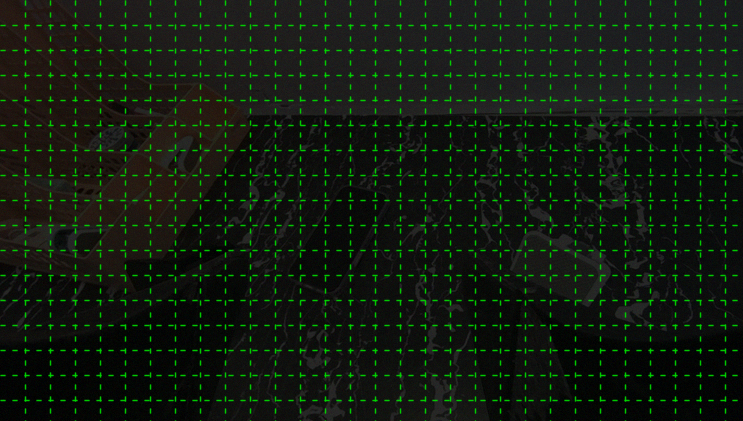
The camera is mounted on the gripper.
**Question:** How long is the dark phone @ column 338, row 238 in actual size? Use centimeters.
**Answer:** 15.1 centimeters.

